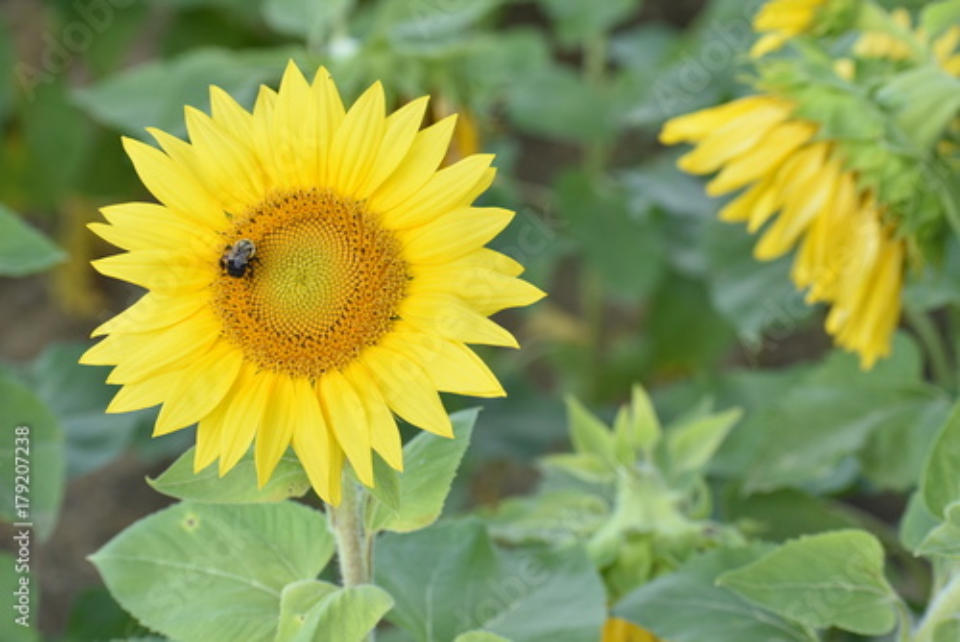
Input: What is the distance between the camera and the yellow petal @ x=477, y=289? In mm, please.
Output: About 646mm.
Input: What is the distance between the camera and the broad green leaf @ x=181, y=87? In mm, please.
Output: About 1083mm.
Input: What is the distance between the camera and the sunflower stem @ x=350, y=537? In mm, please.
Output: About 695mm.
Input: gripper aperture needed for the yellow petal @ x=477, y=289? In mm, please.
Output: About 13mm.
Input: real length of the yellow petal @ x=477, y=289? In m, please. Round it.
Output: About 0.04m.
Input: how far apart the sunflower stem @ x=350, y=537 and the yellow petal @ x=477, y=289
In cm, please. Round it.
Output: About 11cm.
